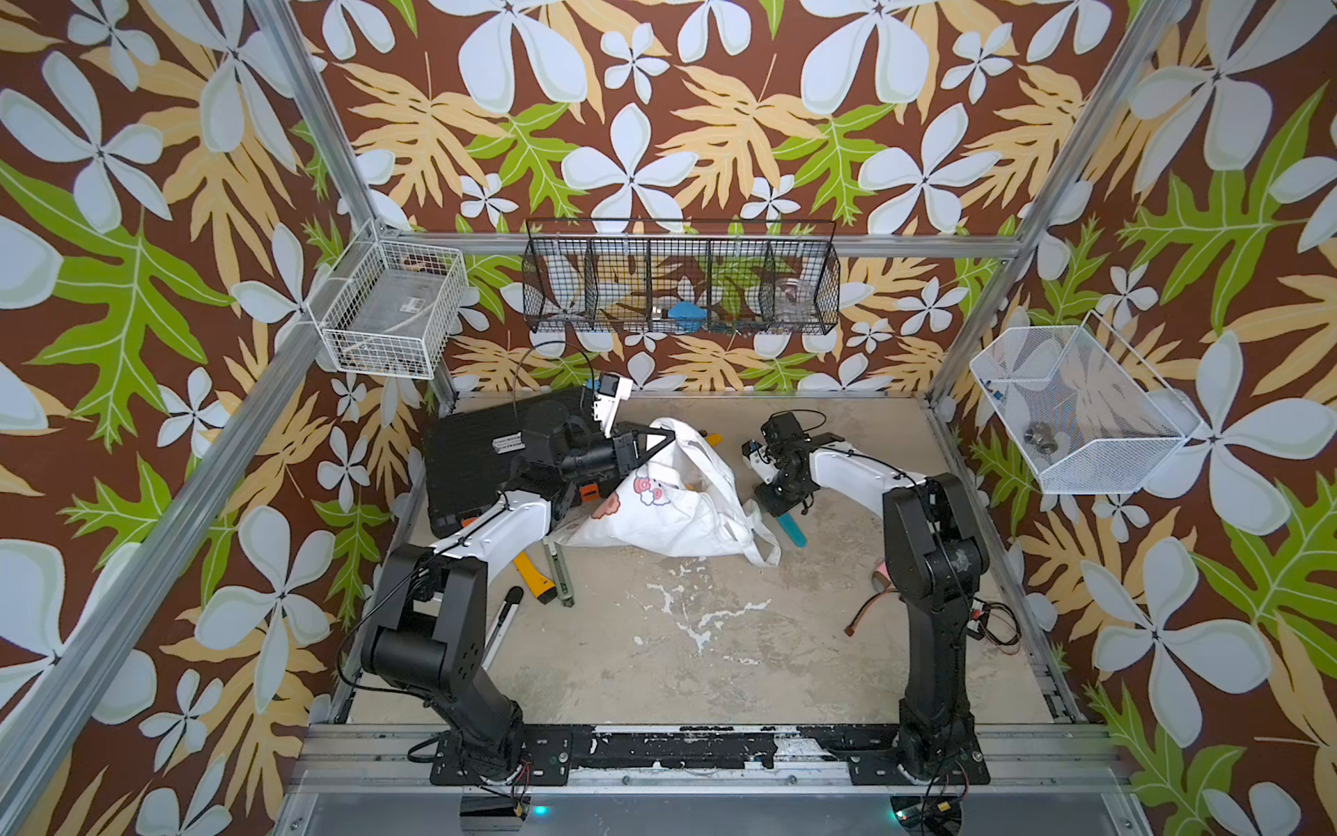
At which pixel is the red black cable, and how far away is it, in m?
(868, 602), 0.910 m
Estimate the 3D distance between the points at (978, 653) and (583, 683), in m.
0.66
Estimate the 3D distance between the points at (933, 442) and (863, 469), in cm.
61.4
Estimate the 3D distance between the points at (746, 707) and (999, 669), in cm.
42.7
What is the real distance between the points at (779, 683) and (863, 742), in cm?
14.3
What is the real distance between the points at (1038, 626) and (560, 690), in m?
0.86
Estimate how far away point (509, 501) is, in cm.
63.8
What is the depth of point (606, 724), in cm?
79.2
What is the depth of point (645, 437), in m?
0.78
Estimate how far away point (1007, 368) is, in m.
1.02
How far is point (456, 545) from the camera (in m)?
0.52
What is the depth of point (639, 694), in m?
0.82
